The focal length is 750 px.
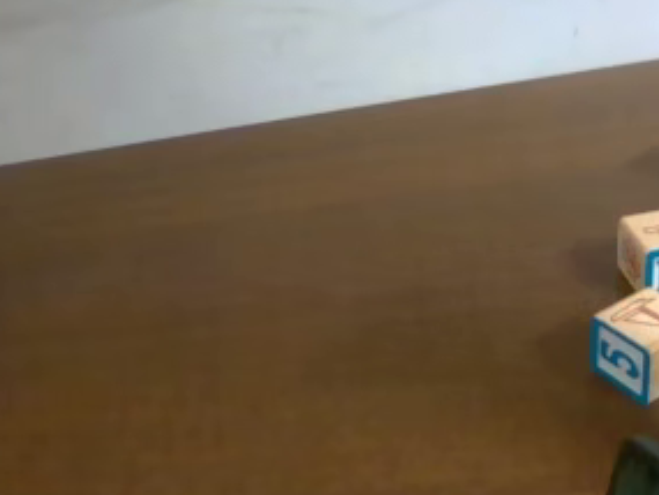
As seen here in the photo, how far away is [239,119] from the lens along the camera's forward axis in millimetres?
624

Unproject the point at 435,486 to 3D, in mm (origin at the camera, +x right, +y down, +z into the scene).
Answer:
(40, 92, 301)

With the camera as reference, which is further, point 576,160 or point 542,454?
point 576,160

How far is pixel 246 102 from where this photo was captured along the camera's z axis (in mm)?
616

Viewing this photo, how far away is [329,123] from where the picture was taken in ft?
1.97

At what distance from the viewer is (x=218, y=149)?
23.55 inches

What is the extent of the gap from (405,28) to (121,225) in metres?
0.26

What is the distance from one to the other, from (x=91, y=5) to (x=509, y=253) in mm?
376

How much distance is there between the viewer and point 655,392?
31.5 cm

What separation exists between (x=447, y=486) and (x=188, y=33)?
0.42 metres

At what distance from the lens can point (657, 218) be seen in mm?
373

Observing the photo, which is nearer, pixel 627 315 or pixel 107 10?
pixel 627 315

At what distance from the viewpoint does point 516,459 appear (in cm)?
30.7

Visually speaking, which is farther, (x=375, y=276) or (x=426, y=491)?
(x=375, y=276)

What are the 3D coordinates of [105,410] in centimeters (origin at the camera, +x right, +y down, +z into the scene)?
(-11.1, 8.0, 36.3)

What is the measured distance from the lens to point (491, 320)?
37.7 centimetres

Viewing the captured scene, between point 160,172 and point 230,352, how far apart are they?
0.24 m
